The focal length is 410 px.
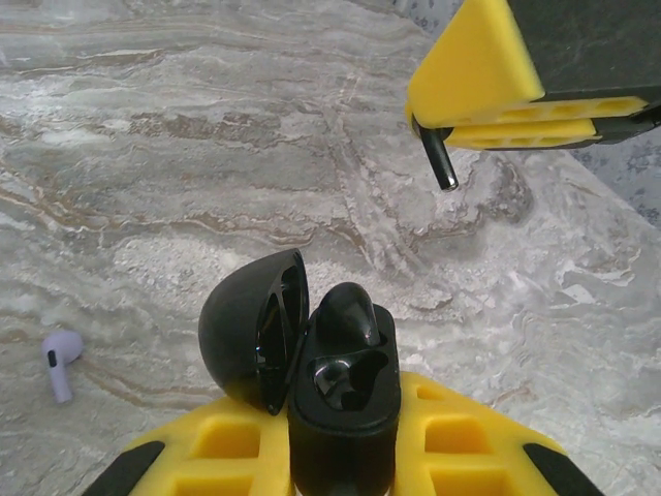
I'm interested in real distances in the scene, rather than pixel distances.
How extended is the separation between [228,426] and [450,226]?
0.314 metres

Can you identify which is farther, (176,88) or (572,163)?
(572,163)

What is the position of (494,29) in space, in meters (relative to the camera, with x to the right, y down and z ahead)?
(0.040, -0.055, 0.101)

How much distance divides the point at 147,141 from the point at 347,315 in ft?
0.863

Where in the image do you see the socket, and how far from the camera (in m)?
(341, 376), 0.079 m

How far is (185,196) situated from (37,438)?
6.16 inches

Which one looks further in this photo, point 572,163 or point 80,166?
point 572,163

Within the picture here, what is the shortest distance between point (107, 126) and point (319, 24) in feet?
1.060

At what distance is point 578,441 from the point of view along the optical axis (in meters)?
0.267

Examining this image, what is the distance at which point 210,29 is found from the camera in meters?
0.408

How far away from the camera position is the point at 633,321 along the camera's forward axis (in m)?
0.365

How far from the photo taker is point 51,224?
0.749 feet

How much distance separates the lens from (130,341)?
0.207 m

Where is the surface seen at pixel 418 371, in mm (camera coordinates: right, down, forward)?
(53, 78, 256)

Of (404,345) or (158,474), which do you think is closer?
(158,474)

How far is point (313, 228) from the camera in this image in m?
0.297

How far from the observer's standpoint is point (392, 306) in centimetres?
28.0

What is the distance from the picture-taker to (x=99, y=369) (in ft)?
0.638
